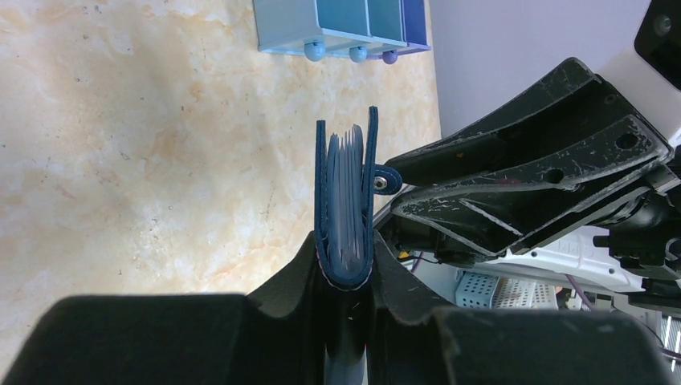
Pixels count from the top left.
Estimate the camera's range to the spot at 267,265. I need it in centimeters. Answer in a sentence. Relative to the camera, the spot at 267,265 sits at a depth of 33 centimeters.
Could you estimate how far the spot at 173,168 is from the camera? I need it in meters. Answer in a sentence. Seen from the camera, the spot at 173,168 lies at a depth of 0.25 meters.
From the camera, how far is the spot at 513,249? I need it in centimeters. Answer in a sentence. The spot at 513,249 has a depth from the camera of 21 centimeters.
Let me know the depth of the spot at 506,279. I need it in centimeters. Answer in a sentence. The estimated depth of the spot at 506,279 from the camera is 82 centimeters.
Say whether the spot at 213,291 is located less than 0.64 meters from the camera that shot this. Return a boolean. True
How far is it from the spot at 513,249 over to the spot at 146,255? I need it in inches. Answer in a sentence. The Euclidean distance from the spot at 513,249 to the spot at 146,255 measures 9 inches.
